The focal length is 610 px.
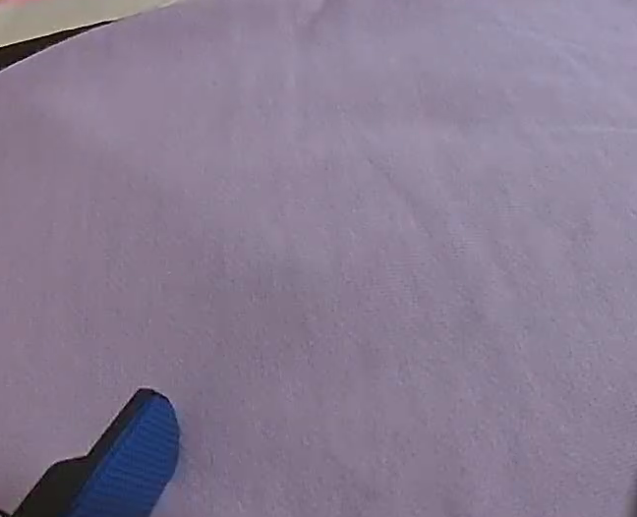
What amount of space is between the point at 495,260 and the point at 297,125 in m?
0.075

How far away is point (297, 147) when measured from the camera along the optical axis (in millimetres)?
171

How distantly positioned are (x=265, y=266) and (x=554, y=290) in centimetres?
6.7

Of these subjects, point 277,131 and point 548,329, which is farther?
point 277,131

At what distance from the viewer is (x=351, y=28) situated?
0.692ft

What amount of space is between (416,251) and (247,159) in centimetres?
5.9

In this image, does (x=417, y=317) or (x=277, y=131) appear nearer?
(x=417, y=317)

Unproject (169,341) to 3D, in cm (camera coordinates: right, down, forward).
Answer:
(-3.4, 1.9, 13.4)

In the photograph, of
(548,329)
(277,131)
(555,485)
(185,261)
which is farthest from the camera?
(277,131)

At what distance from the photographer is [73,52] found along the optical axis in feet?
0.767

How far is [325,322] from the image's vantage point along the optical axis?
13.2 centimetres

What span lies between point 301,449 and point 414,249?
0.055 m

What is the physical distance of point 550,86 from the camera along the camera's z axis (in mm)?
177

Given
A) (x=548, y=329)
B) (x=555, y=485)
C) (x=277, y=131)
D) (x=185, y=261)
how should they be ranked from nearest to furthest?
(x=555, y=485)
(x=548, y=329)
(x=185, y=261)
(x=277, y=131)

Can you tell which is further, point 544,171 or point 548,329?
point 544,171

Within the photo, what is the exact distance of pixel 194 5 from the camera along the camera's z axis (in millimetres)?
242

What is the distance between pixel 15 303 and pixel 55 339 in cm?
2.1

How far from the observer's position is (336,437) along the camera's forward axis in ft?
0.373

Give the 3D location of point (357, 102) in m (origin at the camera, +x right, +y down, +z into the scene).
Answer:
(0.011, -0.047, 0.181)

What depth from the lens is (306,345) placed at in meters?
0.128

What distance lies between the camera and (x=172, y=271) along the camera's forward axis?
14.7 cm

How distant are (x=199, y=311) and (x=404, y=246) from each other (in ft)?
0.165

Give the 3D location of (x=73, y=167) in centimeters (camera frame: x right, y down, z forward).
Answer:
(-7.9, -2.8, 18.1)
